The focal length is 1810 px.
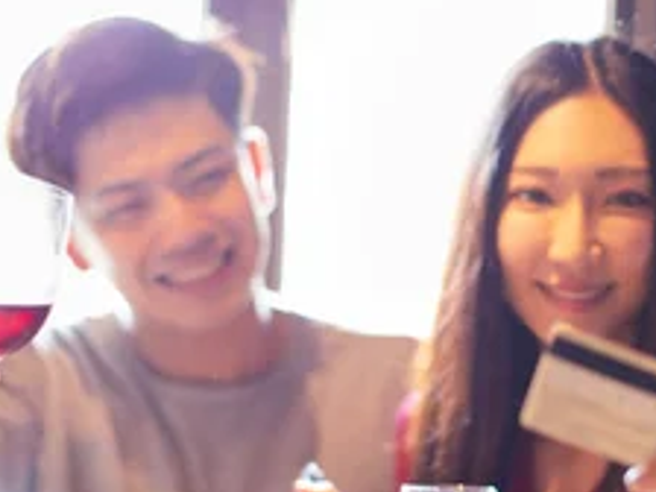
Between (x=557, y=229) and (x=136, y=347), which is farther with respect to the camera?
(x=136, y=347)

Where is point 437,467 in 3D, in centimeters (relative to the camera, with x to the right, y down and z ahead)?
(14, 28, 233)

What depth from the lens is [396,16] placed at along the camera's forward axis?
368 centimetres

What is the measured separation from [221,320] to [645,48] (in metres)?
0.72

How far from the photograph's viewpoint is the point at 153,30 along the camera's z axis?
2605 mm

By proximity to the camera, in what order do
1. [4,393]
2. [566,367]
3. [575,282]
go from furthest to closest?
[4,393], [575,282], [566,367]

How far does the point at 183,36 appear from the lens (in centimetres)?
266

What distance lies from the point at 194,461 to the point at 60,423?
0.20 meters

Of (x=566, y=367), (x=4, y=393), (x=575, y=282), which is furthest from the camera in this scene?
(x=4, y=393)

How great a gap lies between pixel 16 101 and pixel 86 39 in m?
0.14

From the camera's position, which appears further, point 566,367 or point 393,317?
point 393,317

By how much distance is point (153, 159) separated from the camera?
2531 millimetres

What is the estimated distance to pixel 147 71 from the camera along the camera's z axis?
2.57m

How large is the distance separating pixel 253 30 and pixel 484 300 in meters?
1.31

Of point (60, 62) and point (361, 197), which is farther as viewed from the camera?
point (361, 197)

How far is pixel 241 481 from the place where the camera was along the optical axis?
2669 mm

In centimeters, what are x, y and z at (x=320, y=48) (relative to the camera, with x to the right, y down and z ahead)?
(-1, -39, 362)

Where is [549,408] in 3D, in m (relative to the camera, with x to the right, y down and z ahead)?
(0.13, 0.09, 1.04)

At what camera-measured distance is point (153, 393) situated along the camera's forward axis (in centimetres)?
270

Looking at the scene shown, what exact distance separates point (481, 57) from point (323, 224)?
18.9 inches

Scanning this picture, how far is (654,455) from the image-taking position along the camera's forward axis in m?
1.06

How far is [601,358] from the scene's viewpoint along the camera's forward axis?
1034mm

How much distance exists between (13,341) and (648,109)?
2.93 feet
